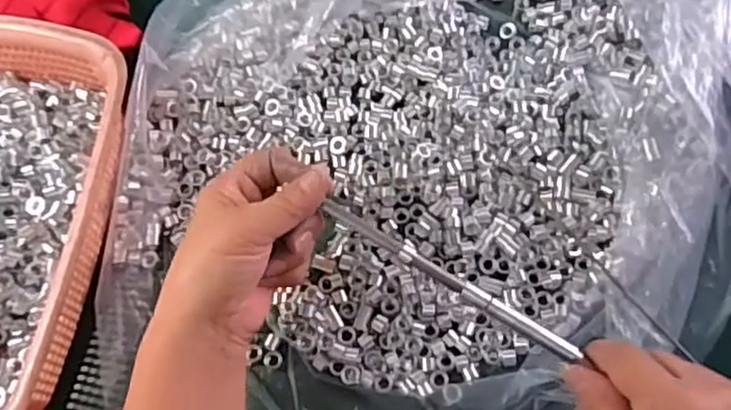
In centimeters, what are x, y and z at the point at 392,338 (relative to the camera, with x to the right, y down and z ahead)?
(1.9, 8.9, 45.0)

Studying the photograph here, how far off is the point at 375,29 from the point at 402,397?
0.29 meters

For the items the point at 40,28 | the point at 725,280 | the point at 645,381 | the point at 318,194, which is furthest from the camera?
the point at 40,28

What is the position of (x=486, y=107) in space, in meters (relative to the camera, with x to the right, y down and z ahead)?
(0.090, -0.072, 0.493)

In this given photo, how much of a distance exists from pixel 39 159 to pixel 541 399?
396 millimetres

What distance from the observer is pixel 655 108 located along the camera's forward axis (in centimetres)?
45.4

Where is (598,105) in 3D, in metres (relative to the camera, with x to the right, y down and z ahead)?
(0.166, -0.071, 0.473)

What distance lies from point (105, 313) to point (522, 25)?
38.1 centimetres

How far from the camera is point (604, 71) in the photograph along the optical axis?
48.6cm

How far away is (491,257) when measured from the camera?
46.5 centimetres

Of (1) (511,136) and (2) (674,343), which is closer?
(2) (674,343)

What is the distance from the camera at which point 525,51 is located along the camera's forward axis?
20.65 inches

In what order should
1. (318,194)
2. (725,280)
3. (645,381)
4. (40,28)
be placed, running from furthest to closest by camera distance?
(40,28), (725,280), (318,194), (645,381)

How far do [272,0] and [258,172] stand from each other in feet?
0.60

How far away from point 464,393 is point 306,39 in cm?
29.3

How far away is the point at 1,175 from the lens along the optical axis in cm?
50.7

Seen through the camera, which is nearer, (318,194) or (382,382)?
(318,194)

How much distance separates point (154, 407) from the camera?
1.235 feet

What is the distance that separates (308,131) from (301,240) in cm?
13.0

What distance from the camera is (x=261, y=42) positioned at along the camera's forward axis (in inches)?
20.75

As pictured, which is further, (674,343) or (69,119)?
(69,119)

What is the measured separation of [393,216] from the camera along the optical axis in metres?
0.49

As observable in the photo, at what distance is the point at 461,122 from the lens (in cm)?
49.4
